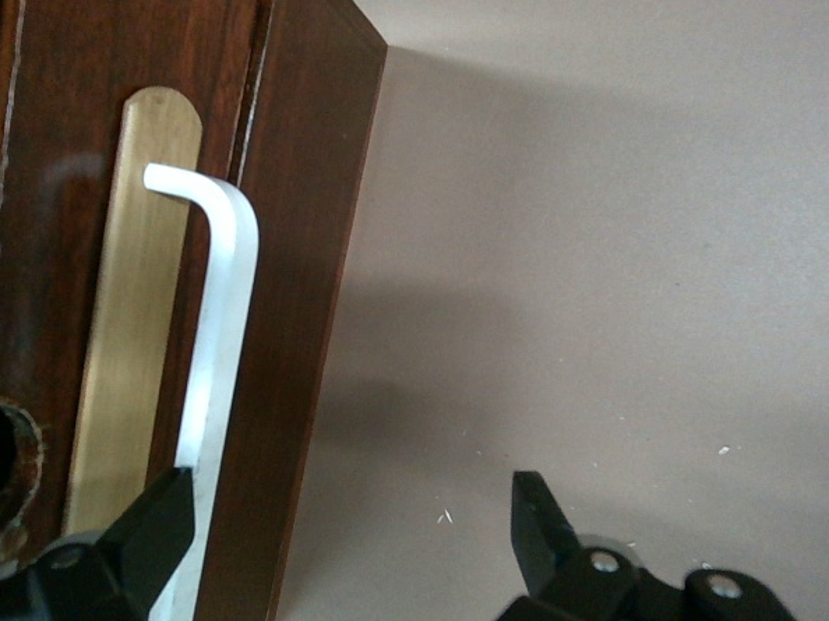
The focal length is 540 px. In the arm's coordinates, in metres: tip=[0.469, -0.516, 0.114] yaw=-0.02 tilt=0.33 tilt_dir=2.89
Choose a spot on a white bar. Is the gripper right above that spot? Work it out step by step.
White bar: pixel (221, 316)
Where the gripper would land: (443, 410)
Gap right in the image ≈ -0.024 m
Gap up in the image ≈ 0.058 m
Image right, in the arm's axes = (cos(yaw), sin(yaw)) = (cos(-0.02), sin(-0.02)) = (1.000, -0.020)
Image up, in the arm's axes = (-sin(yaw), cos(yaw)) = (0.020, 1.000)
Move = gap right × image right + gap up × image up = -0.024 × (1.000, -0.020) + 0.058 × (0.020, 1.000) = (-0.023, 0.058) m
Goal = tip + move = (0.469, -0.516) + (-0.023, 0.058) = (0.446, -0.458) m
Distance to move = √((-0.023)² + 0.058²) = 0.062 m
Lined up (within 0.02 m)? 0.062 ≥ 0.02, so no
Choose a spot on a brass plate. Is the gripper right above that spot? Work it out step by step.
Brass plate: pixel (133, 316)
Where the gripper would land: (443, 410)
Gap right in the image ≈ -0.052 m
Gap up in the image ≈ 0.057 m
Image right, in the arm's axes = (cos(yaw), sin(yaw)) = (cos(-0.02), sin(-0.02)) = (1.000, -0.020)
Image up, in the arm's axes = (-sin(yaw), cos(yaw)) = (0.020, 1.000)
Move = gap right × image right + gap up × image up = -0.052 × (1.000, -0.020) + 0.057 × (0.020, 1.000) = (-0.051, 0.058) m
Goal = tip + move = (0.469, -0.516) + (-0.051, 0.058) = (0.418, -0.458) m
Distance to move = √((-0.051)² + 0.058²) = 0.077 m
Lined up (within 0.02 m)? 0.077 ≥ 0.02, so no
